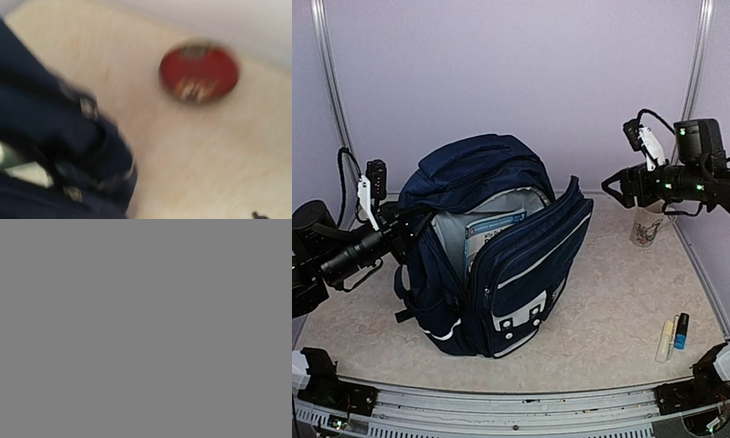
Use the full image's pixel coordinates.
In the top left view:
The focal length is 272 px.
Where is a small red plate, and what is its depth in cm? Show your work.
Location: (200, 71)
Edge pixels: (159, 75), (238, 69)
Size in the image = √((238 - 159)² + (75 - 69)²) = 79 px
True size ≈ 16.1 cm
Depth = focal length × true size / size in the image = 272 × 16.1 / 79 = 55.4 cm
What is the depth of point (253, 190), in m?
0.404
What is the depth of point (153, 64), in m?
0.589
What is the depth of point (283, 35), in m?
0.518
